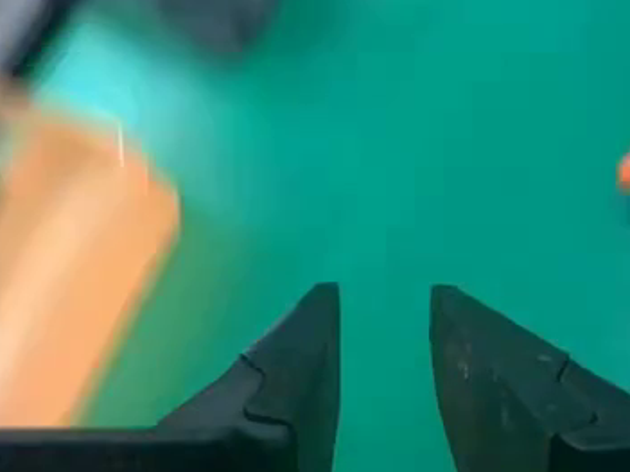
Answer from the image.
> In this picture, how far from the camera is the surface at (105,144)? Reply in plain English.
It's roughly 34.3 centimetres from the lens.
> Taking depth into account, what's the distance between the surface at (557,27) and the surface at (232,454)? Reply in plain English.
Close to 31.3 centimetres.
> I need to know: is the surface at (555,52) over 50 centimetres from the camera?
no
> How far are the surface at (105,144) and the surface at (417,214) from each other? Reply in plain English.
Just about 18.7 centimetres.
> Compared to the surface at (232,454), how much farther from the lens is the surface at (417,214)? Reply in plain English.
Around 25.3 centimetres deeper.
